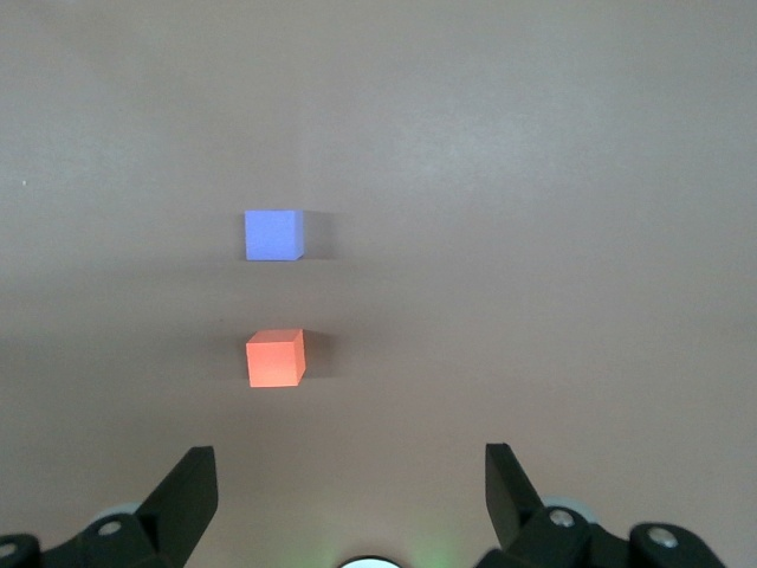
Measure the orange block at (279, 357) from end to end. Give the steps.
Actual size ≈ 7.3 cm
Edge pixels: (248, 360), (304, 356)
Apparent size = sqrt((304 - 248)^2 + (360 - 356)^2) = 56 px
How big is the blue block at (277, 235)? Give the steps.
Actual size ≈ 6.9 cm
Edge pixels: (246, 235), (303, 235)
Apparent size = 303 - 246 = 57 px
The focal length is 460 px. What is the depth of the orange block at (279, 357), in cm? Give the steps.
Distance = focal length * actual size / apparent size = 460 * 7.3 / 56 = 60.0 cm
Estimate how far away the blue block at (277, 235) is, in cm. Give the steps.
Distance = focal length * actual size / apparent size = 460 * 6.9 / 57 = 55.7 cm
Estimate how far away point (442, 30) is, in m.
0.561
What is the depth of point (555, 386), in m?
0.652
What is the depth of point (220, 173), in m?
0.602
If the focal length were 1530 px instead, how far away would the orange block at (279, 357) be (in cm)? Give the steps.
Distance = focal length * actual size / apparent size = 1530 * 7.3 / 56 = 199.4 cm
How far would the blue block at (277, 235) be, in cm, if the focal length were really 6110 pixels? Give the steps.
Distance = focal length * actual size / apparent size = 6110 * 6.9 / 57 = 739.6 cm
